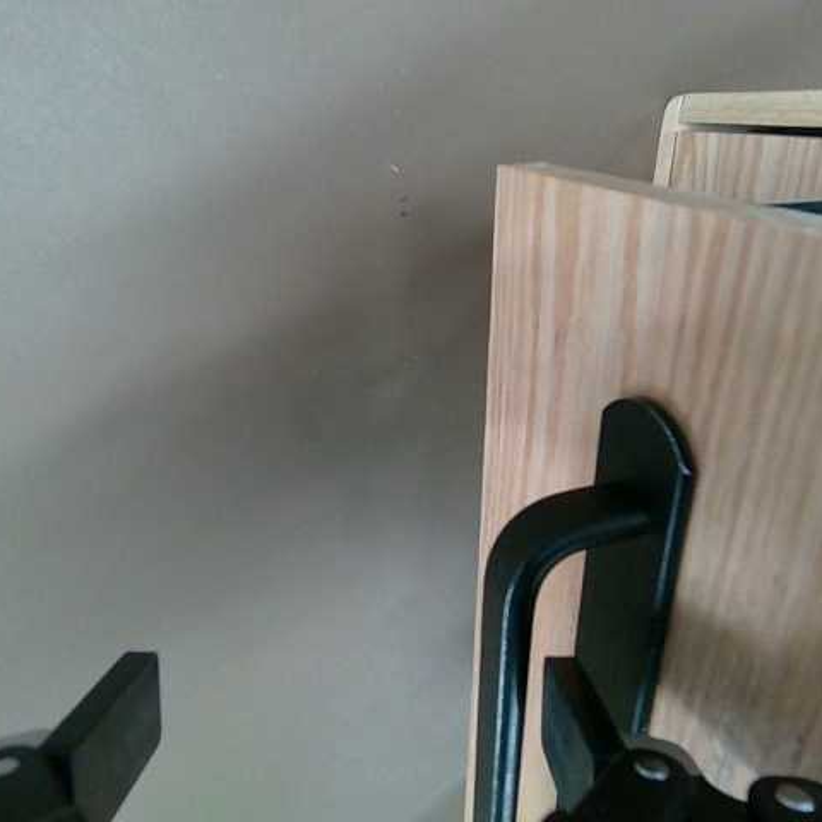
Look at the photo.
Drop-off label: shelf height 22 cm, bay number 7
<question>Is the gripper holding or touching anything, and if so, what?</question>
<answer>It isn't clearly holding anything; one finger is close to the handle</answer>
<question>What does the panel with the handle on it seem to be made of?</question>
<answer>Light, striped-grain wood</answer>
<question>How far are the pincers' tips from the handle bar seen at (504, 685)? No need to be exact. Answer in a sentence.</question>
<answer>The fingertips are 40 mm from the handle bar seen at (504, 685).</answer>
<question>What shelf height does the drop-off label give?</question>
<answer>The label gives a shelf height of 22 cm.</answer>
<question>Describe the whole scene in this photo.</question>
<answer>A pale panel with a black handle is on the right, standing open in front of a matching frame. A plain grey surface with soft shadows and a few small specks fills the left side. Two dark gripper fingers reach in from the bottom edge.</answer>
